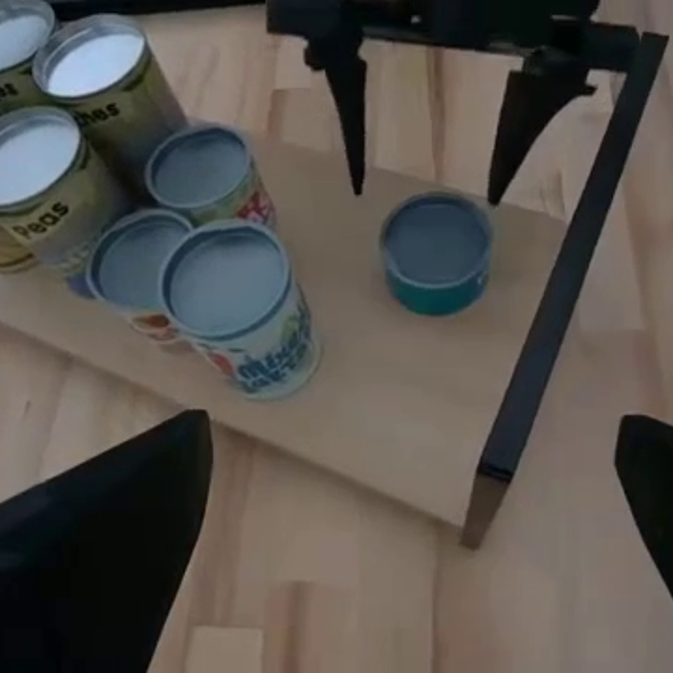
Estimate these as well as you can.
From the camera's perspective, should a hand pushing the taller cans at (92, 171) sideways away from the gripper start on its left or right side?

Right.

Suppose the taller cans at (92, 171) gets bumped rightward in the photo. Does that move it toward the centre?

Yes.

